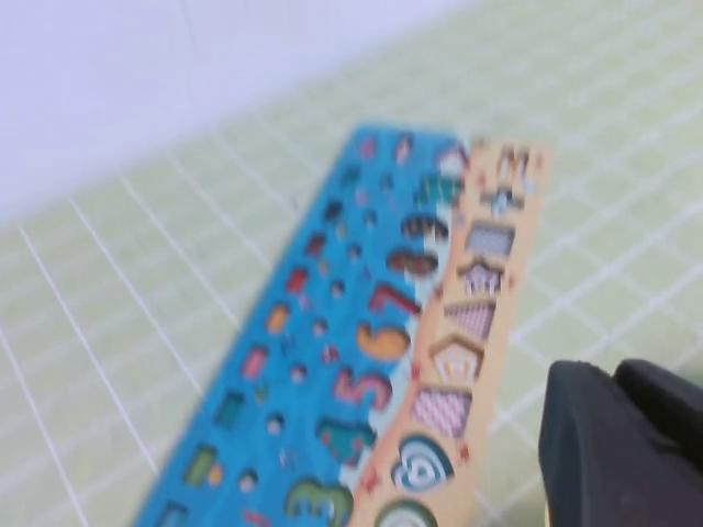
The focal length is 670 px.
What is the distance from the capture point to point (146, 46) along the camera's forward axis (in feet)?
2.026

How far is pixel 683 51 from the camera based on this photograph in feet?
2.399

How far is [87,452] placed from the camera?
0.442 metres

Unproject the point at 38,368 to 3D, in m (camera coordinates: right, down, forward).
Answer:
(-0.233, 0.073, 0.500)

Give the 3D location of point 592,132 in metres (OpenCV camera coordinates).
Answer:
(0.227, -0.131, 0.638)

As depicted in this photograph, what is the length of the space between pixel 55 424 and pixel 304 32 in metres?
0.473

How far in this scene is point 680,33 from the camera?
761 millimetres

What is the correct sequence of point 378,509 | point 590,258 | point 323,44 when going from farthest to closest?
point 323,44
point 590,258
point 378,509

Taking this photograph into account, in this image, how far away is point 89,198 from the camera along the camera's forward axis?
0.657 m

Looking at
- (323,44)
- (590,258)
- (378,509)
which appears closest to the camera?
(378,509)

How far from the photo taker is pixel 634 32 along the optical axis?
77.5 centimetres

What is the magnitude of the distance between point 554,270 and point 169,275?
0.308 metres

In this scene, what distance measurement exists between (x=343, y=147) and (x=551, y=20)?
1.146ft

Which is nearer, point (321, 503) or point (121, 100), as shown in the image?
point (321, 503)

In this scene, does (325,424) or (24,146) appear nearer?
(325,424)

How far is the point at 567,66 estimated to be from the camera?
738 millimetres

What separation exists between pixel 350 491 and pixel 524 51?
57.5 centimetres

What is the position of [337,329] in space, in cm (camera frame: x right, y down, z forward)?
(-1.1, 4.4, 48.6)

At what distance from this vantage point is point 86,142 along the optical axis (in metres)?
0.633

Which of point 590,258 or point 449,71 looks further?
point 449,71

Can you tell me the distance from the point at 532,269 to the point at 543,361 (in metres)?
0.090

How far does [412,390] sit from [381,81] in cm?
43.5

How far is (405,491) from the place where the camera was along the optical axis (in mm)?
391
